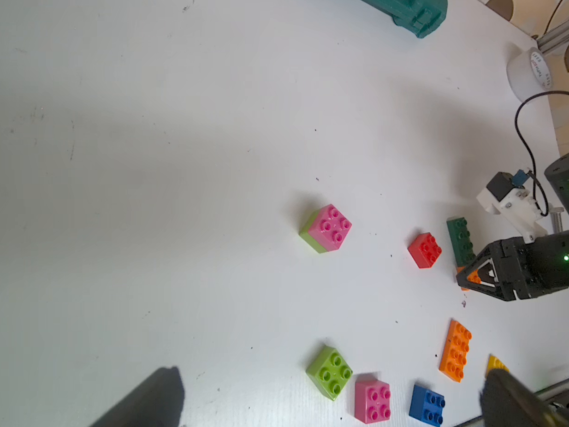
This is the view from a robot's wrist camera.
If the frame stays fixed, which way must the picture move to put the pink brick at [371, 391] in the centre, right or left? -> left
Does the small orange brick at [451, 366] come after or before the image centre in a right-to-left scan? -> before
